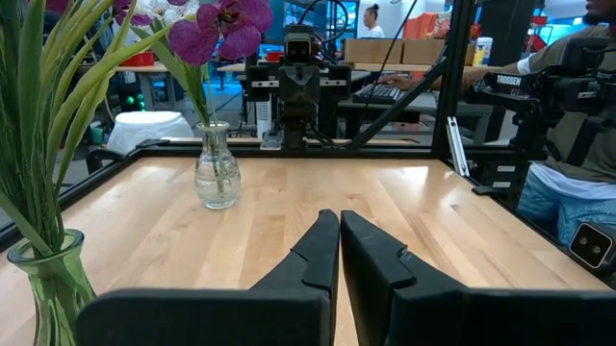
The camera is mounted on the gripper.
The distance between the lens and the point at (63, 50) is 16.8 cm.
The distance between the lens and the point at (85, 215) is 48.2 cm.
The distance between the lens and the point at (513, 284) is 36.3 cm.
The distance between the lens and the point at (16, 83) is 16.0 cm.
The distance between the lens and the point at (158, 276) is 36.1 cm.
The distance between the lens and the point at (452, 61) is 70.8 cm.
The point at (284, 78) has a depth from the camera of 53.1 cm.
